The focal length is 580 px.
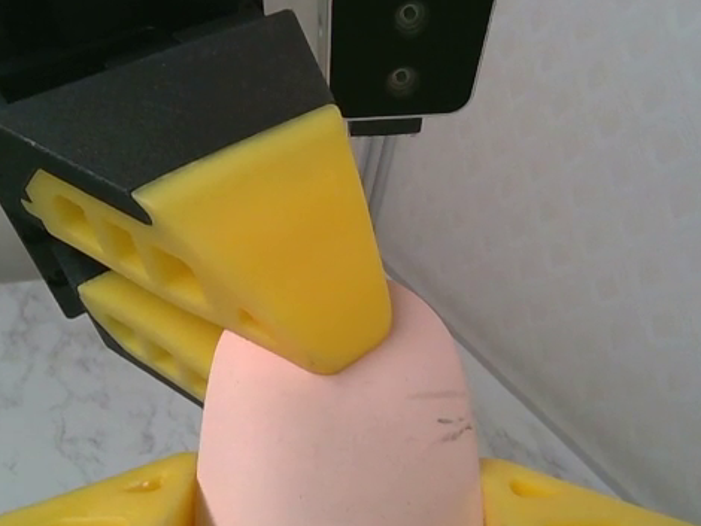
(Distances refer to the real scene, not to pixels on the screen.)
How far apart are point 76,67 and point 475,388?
0.599 meters

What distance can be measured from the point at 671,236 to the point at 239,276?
526 mm

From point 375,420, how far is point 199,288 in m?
0.033

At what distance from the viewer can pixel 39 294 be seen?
637 millimetres

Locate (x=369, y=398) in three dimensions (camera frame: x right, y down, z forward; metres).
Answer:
(0.003, 0.020, 0.086)

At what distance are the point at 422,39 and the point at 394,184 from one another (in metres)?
0.717

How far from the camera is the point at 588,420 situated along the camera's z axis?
61.3cm

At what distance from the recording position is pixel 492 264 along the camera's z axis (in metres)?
0.707

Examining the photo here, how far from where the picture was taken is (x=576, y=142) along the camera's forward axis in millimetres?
586

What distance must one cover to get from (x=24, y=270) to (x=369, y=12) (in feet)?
2.303

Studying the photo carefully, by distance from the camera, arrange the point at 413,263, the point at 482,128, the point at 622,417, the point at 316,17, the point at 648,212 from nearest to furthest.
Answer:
the point at 316,17, the point at 648,212, the point at 622,417, the point at 482,128, the point at 413,263

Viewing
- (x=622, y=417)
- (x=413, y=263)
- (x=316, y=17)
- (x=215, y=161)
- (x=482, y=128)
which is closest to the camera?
(x=215, y=161)

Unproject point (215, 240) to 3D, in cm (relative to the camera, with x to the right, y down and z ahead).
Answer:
(-1.8, -0.3, 7.6)

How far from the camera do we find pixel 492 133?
0.681m

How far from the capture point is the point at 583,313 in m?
0.601

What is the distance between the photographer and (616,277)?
0.563 meters

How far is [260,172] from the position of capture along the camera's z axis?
0.260 ft

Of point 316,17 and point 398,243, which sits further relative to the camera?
point 398,243

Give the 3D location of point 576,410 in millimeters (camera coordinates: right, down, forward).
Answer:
(240, 157, 625)

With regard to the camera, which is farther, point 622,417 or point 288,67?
point 622,417

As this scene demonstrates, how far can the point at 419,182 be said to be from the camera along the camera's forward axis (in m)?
0.814

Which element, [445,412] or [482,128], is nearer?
[445,412]

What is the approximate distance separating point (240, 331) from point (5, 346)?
1.884 feet
